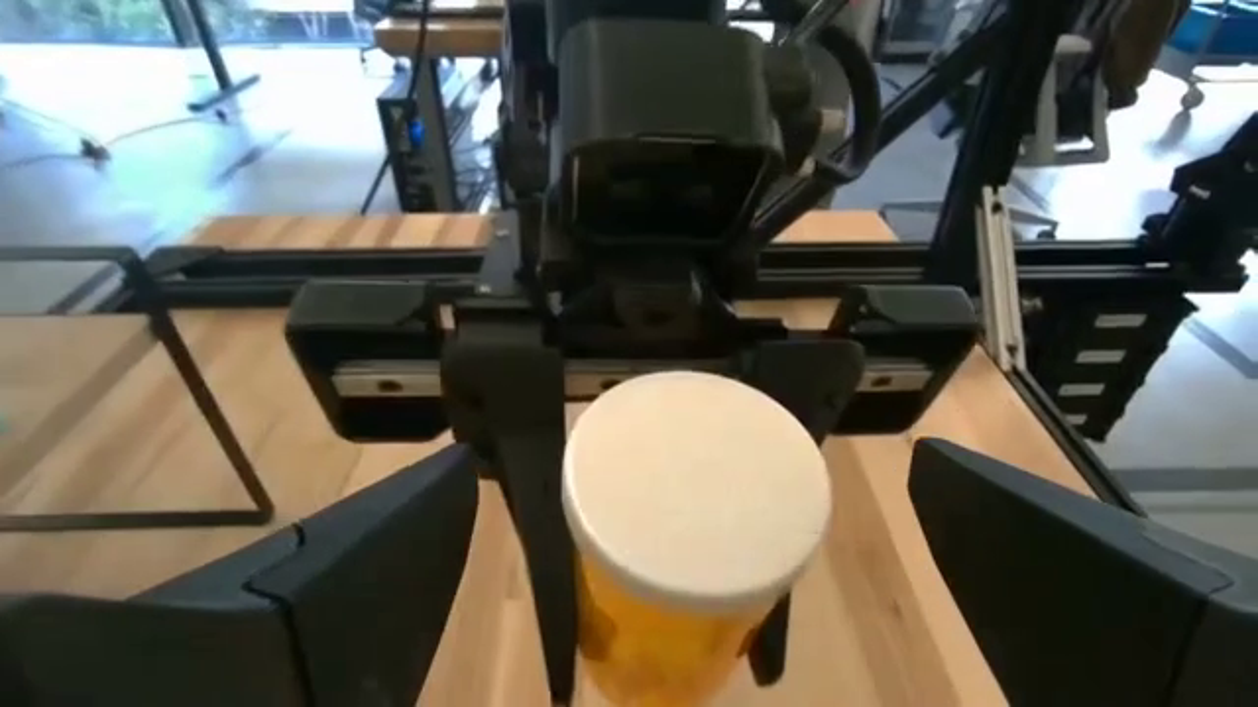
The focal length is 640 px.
> Need depth of the white cap from the camera. Answer in cm.
approximately 10.0 cm
> Grasp planning: width of the white cap (cm)?
approximately 4.1 cm
